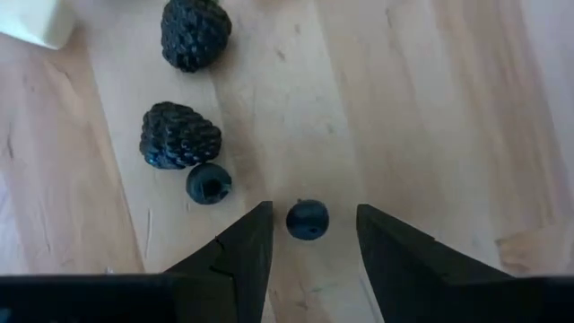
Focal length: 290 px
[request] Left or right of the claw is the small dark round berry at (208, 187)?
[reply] Left.
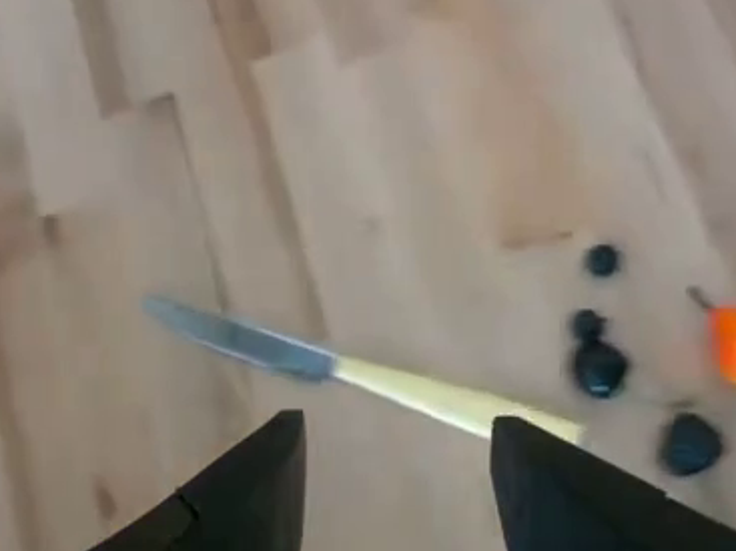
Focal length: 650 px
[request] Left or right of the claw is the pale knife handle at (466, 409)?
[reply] Right.
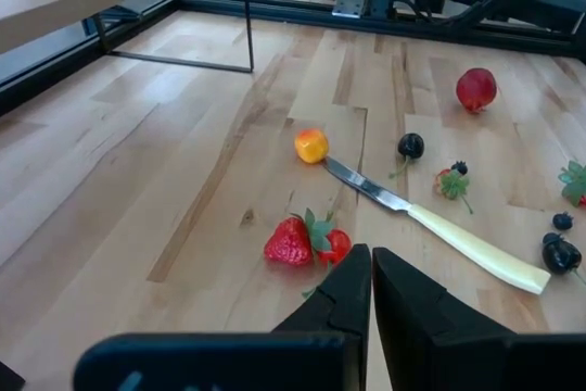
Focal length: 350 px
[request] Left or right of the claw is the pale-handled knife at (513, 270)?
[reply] Right.
